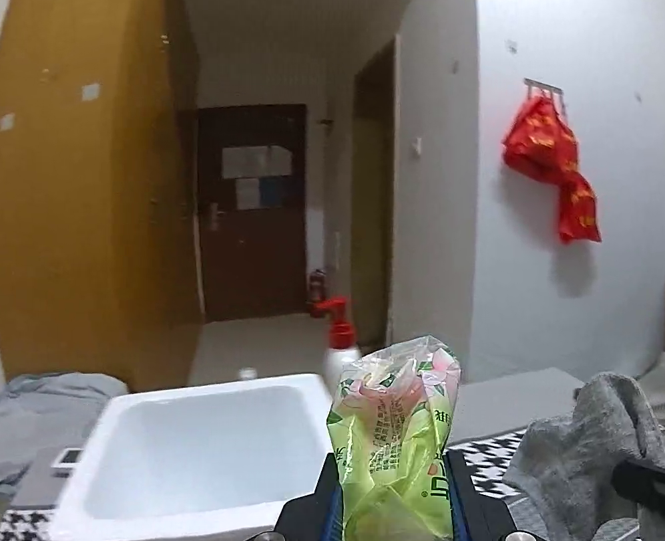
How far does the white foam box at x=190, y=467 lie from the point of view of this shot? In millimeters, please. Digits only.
303
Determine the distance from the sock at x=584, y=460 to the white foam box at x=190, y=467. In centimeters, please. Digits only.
29.5
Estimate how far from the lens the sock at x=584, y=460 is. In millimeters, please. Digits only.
153
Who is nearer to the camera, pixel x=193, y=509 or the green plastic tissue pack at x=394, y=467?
green plastic tissue pack at x=394, y=467
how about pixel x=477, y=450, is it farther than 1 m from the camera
no
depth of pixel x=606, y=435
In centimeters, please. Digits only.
14.8
